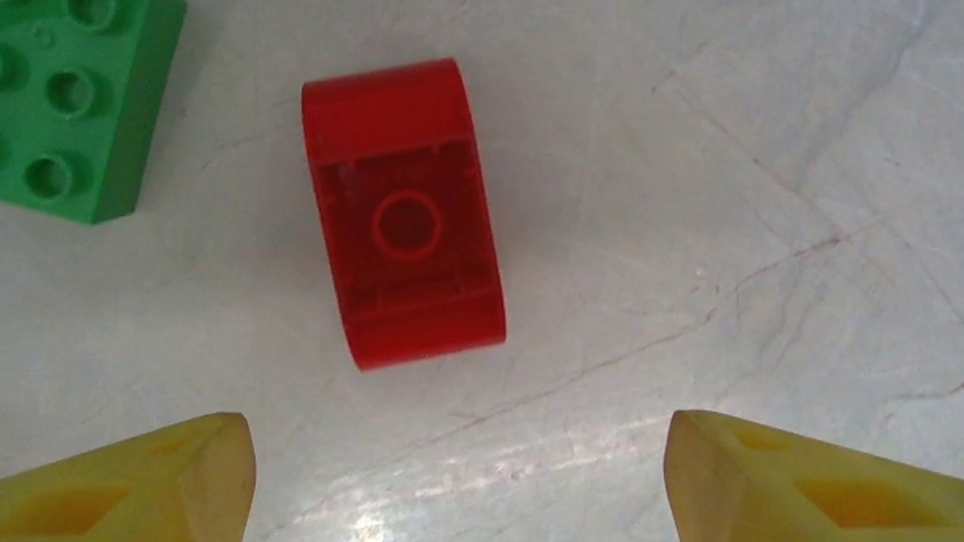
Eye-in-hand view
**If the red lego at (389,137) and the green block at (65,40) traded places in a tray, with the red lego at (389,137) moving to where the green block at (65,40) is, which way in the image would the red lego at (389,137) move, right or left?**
Left.

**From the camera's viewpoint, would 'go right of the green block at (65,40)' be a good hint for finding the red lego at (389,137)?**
Yes.

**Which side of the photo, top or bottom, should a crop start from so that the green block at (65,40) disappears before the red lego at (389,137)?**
Top.

